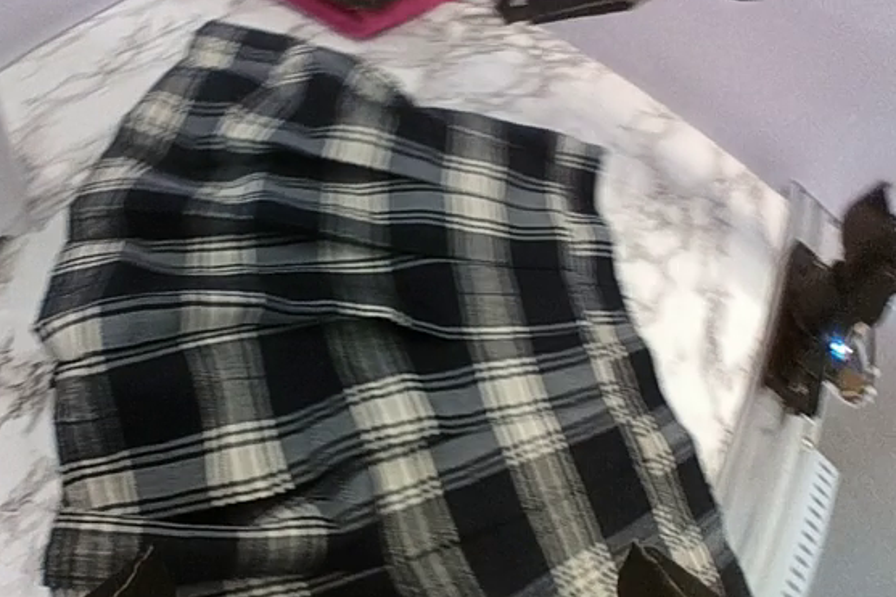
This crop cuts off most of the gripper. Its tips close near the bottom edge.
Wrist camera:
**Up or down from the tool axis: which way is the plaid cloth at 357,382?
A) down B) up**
A

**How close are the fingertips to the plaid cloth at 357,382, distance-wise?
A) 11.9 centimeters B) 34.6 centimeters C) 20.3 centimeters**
C

